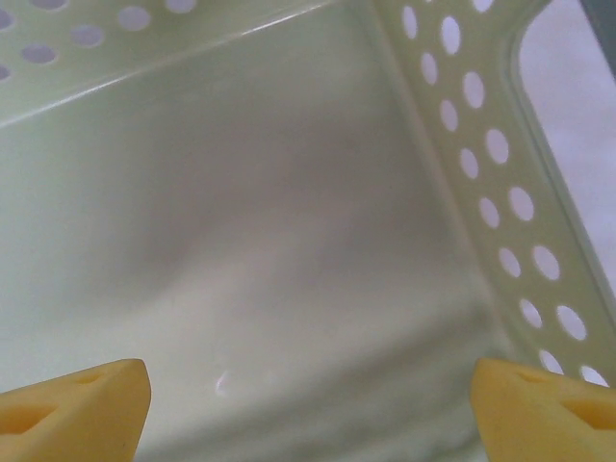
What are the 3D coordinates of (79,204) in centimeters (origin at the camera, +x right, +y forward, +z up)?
(-8.1, 13.4, 1.1)

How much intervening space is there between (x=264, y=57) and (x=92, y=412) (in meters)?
0.12

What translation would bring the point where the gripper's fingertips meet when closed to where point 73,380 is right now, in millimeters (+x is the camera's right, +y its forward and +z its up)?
(-49, -16, 5)

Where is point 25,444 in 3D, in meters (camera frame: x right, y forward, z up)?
(-0.043, 0.057, -0.032)

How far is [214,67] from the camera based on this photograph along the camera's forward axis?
0.14 metres

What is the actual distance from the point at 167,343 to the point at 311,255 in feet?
0.19

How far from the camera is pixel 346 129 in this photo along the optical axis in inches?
5.28

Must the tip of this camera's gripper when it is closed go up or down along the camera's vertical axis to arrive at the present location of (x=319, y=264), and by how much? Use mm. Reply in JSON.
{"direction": "up", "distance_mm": 25}

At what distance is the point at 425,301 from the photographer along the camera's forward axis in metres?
0.13

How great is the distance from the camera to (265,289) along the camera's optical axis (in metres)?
0.13

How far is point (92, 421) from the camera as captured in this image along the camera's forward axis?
0.07 m

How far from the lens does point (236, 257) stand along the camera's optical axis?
0.13 m

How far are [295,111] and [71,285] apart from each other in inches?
3.93

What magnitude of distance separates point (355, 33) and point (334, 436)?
14.2cm

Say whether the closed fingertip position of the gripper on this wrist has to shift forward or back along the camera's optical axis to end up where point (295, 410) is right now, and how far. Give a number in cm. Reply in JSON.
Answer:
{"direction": "forward", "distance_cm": 3.6}

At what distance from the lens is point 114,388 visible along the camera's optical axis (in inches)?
3.08

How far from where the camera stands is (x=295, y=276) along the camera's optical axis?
5.17 inches

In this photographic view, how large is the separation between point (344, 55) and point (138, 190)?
0.09 meters

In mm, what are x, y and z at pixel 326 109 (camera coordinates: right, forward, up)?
(7, 135, 45)

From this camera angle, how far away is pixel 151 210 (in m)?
0.13

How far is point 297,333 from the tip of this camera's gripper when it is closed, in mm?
37

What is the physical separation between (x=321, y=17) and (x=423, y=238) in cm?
8.7
